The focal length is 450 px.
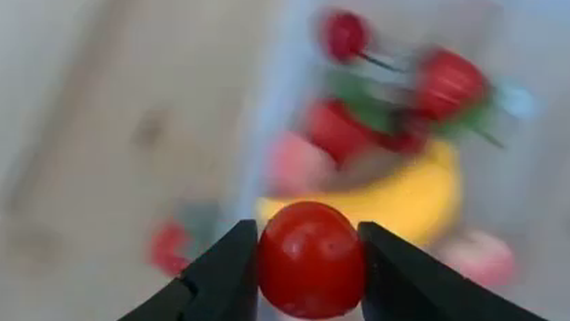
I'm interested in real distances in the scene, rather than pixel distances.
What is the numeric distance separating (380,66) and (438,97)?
3.2 cm

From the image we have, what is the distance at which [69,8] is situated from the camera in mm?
189

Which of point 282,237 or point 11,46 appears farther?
point 11,46

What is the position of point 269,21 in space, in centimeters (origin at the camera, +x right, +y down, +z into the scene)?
(-0.7, -6.3, 20.2)

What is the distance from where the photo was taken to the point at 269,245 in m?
0.094

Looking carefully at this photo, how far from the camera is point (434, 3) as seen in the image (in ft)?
0.696

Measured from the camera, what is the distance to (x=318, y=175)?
0.607 feet

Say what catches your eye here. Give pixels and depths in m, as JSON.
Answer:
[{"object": "red cherry", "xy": [309, 259], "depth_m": 0.090}]

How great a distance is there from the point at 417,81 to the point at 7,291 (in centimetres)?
20.7

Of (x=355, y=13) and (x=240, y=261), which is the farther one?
(x=355, y=13)

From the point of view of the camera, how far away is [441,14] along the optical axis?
0.213 meters

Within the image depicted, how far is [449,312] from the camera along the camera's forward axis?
2.51 inches

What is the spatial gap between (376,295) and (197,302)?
3.7cm

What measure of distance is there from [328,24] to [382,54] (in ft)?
0.097

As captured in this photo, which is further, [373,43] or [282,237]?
[373,43]

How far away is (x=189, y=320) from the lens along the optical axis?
0.060 metres

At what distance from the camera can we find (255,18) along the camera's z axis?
201 mm

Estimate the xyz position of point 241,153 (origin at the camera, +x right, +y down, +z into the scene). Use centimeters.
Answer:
(-2.0, -0.3, 20.6)
